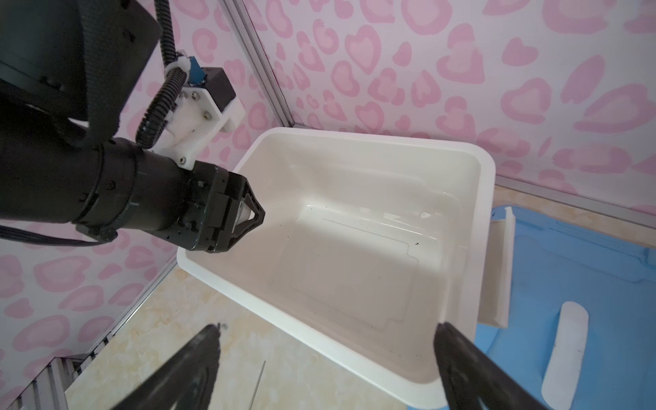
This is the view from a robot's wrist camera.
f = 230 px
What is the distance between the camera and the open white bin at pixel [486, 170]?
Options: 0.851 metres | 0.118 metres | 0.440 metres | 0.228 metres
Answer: 0.228 metres
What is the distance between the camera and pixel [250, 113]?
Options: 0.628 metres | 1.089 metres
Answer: 0.628 metres
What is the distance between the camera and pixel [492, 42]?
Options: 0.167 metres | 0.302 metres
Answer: 0.302 metres
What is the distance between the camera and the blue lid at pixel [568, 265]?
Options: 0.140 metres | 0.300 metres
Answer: 0.300 metres
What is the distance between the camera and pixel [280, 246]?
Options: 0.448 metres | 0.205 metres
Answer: 0.448 metres
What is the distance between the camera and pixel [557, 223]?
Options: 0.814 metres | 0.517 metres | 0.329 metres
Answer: 0.329 metres
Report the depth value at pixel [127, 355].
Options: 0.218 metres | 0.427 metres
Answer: 0.427 metres
